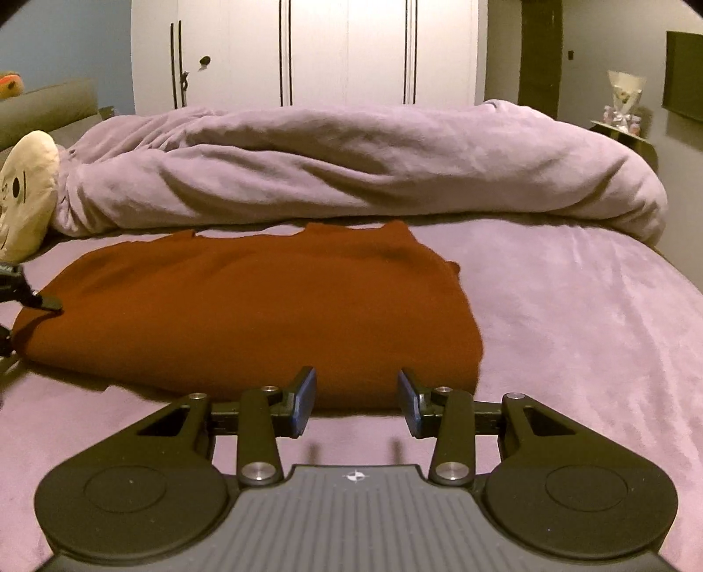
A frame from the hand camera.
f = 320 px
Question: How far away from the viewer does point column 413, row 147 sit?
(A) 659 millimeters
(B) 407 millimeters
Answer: (B) 407 millimeters

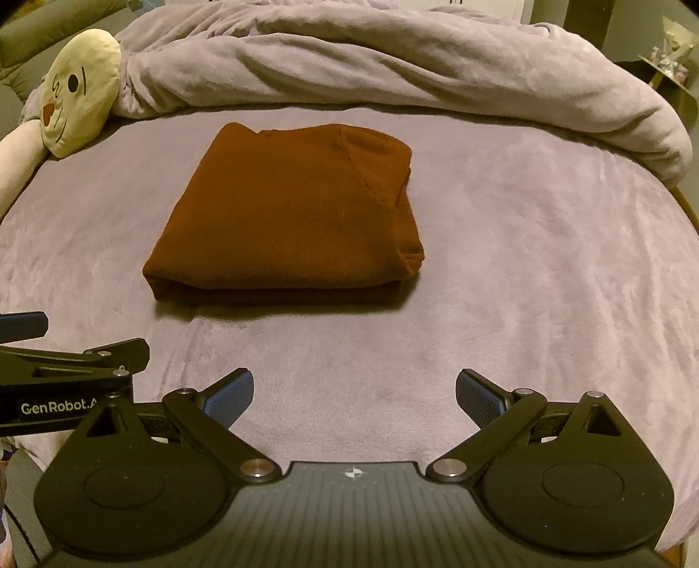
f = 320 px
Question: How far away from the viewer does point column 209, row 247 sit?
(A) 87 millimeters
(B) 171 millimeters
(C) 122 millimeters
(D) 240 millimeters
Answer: (D) 240 millimeters

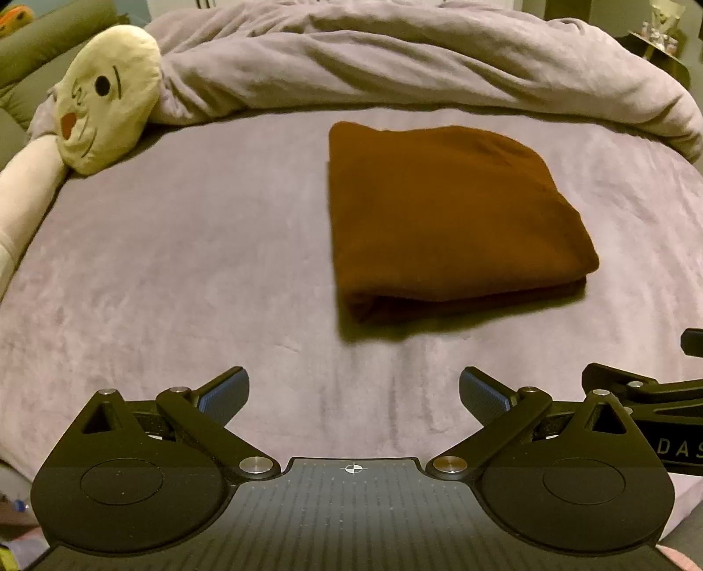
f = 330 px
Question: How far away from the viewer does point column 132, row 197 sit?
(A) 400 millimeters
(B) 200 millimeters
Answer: (A) 400 millimeters

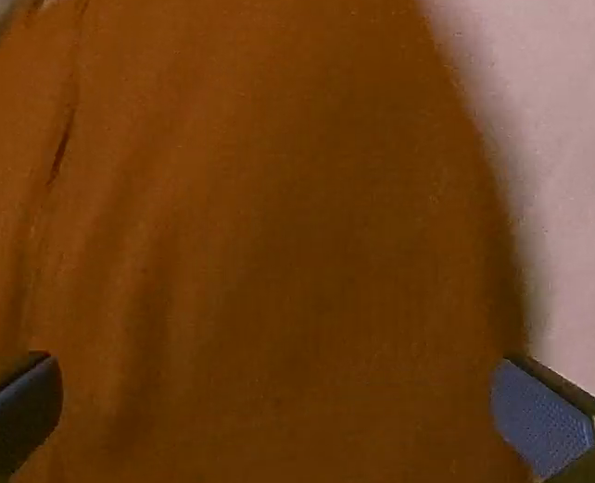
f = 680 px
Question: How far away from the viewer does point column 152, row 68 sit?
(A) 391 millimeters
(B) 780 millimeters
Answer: (A) 391 millimeters

